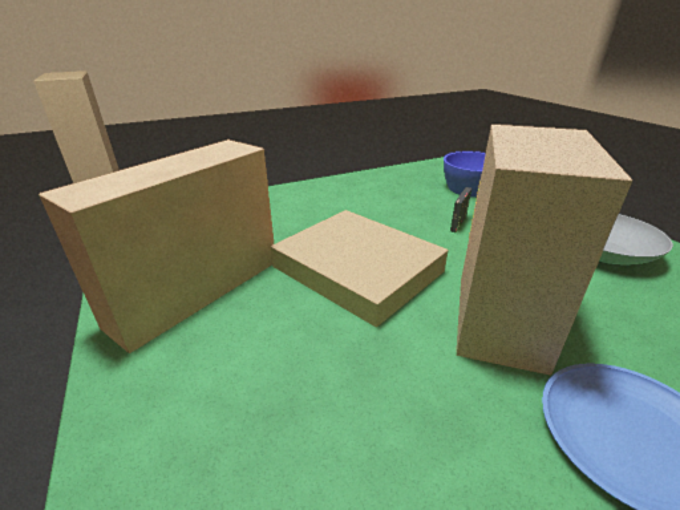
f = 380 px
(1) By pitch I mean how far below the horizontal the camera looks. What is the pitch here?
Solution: 32 deg
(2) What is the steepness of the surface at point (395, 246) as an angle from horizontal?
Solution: 0 deg
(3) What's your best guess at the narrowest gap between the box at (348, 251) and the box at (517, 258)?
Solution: 1.1 inches
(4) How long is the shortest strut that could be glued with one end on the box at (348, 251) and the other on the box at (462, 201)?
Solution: 4.5 inches
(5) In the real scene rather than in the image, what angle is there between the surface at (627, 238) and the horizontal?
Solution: 37 deg
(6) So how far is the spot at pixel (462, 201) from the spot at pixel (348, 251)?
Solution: 9.2 inches
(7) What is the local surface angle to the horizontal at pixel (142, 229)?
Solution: 90 deg
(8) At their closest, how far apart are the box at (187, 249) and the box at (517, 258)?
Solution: 10.7 inches
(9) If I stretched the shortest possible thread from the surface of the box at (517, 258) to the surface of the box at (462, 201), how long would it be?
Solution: 5.5 inches
